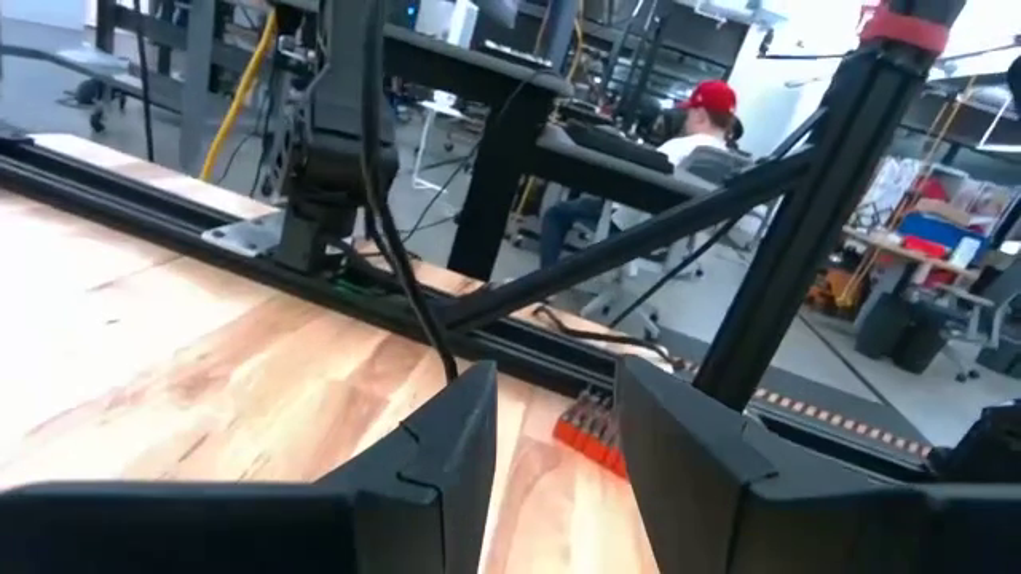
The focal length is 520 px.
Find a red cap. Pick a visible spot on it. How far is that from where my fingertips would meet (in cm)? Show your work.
Where the fingertips would meet: at (562, 382), depth ≈ 11.0 cm
Red cap: at (713, 96), depth ≈ 214.7 cm
Ahead = object depth - fingertip depth = 214.7 - 11.0 = 203.7 cm
Right of the fingertips ≈ 82.2 cm
Down from the fingertips ≈ -83.5 cm
Distance = √(ahead² + right² + down²) = √(203.7² + 82.2² + (-83.5)²) = 235.0 cm
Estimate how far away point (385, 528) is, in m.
0.04
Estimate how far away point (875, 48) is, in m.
0.32
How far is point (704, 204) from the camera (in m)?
0.37
